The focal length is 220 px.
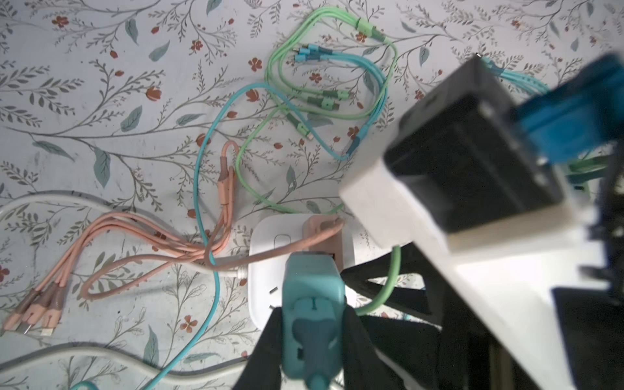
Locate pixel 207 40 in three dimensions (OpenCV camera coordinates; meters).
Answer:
(-0.126, -0.173, 0.263)

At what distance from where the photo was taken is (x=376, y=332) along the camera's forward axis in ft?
0.344

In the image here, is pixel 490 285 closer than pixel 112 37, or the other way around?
pixel 490 285

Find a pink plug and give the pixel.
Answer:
(321,229)

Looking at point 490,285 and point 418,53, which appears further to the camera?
point 418,53

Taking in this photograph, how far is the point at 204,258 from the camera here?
0.681 ft

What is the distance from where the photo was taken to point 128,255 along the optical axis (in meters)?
0.209

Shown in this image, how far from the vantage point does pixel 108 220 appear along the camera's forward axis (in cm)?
20.5

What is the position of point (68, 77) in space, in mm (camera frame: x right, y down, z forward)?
(-258, -116, 232)

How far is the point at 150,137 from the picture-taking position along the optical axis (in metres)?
0.232

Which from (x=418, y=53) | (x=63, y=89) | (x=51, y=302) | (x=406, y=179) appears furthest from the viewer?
(x=418, y=53)

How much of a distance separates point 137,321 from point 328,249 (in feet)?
0.617

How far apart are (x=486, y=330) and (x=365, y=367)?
54mm

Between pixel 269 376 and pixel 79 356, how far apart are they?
0.794 ft

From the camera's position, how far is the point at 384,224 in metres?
0.067

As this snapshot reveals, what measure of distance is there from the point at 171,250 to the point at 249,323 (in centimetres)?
9.9

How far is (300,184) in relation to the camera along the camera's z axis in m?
0.245

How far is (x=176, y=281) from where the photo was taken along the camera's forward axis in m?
0.209
